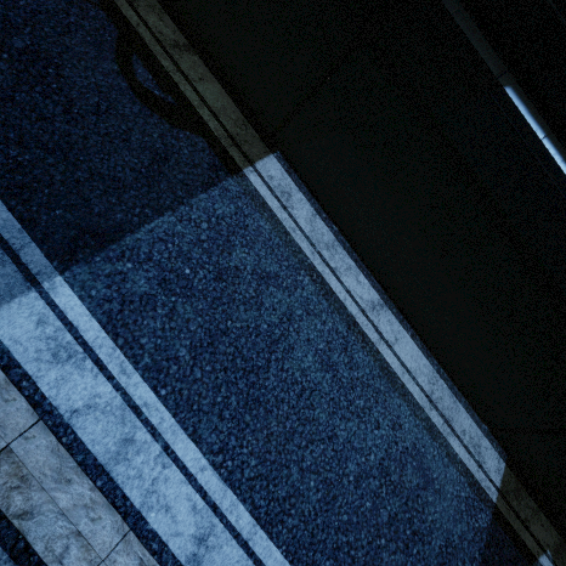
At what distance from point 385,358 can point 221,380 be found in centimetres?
268

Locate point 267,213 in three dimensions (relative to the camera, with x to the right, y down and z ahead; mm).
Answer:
(-224, -1031, 5539)

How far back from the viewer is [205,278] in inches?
186

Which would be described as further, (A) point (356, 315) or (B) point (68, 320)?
(A) point (356, 315)

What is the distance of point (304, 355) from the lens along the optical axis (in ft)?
17.1

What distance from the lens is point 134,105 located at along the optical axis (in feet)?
15.8

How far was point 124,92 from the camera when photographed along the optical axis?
4.79 m

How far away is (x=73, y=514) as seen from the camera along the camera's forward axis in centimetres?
344

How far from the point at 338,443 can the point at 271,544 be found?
4.35 ft

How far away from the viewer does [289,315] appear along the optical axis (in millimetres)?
5252

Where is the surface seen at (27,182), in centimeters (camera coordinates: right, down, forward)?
(-265, -105, 389)

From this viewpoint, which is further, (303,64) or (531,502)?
(531,502)

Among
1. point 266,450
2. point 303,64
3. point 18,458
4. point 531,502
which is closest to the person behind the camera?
point 18,458

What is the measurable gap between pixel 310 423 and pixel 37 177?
418 centimetres

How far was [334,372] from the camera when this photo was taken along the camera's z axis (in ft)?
17.7

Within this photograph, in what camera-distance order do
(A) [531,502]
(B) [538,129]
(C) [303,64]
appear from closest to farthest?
(B) [538,129]
(C) [303,64]
(A) [531,502]

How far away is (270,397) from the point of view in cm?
477

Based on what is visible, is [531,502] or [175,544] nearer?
[175,544]

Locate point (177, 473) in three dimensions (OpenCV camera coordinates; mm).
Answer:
(-1031, 1828, 3995)

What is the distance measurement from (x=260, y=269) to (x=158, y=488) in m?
2.65

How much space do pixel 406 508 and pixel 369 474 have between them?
2.35 ft

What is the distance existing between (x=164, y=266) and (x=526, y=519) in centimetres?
688

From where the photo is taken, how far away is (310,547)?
4.55m
